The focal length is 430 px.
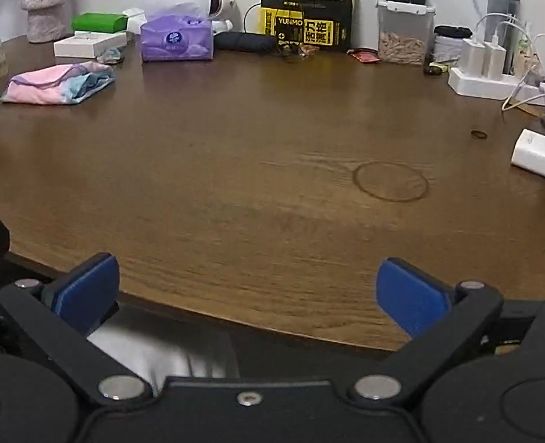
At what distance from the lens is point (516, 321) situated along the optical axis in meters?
0.081

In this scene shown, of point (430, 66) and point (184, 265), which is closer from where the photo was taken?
point (184, 265)

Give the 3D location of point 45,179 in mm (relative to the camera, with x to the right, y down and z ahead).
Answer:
(-251, -41, 434)

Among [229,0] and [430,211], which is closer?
[430,211]

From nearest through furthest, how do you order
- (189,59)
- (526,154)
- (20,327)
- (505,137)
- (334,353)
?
(20,327) → (334,353) → (526,154) → (505,137) → (189,59)

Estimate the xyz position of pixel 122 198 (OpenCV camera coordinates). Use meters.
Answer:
(-0.148, -0.021, 0.412)

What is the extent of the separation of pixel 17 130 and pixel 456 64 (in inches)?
30.67

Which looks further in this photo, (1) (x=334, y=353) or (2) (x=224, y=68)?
(2) (x=224, y=68)

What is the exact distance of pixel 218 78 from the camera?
713mm

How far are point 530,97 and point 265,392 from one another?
73.6 centimetres

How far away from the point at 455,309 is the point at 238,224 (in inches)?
12.18

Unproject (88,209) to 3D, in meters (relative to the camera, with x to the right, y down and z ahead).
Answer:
(-0.177, -0.008, 0.393)

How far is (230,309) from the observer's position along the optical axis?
302mm

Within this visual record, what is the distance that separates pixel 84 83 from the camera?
0.611 m

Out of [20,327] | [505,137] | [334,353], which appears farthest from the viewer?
[505,137]

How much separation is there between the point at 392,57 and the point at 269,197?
0.527m

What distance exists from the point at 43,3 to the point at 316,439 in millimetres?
1100

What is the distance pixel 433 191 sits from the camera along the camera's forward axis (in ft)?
1.416

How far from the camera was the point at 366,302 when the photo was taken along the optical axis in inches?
12.24

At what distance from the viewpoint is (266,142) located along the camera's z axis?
517 mm

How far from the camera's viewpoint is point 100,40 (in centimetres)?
78.8

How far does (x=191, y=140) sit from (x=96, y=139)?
12.6 cm

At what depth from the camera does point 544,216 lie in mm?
388
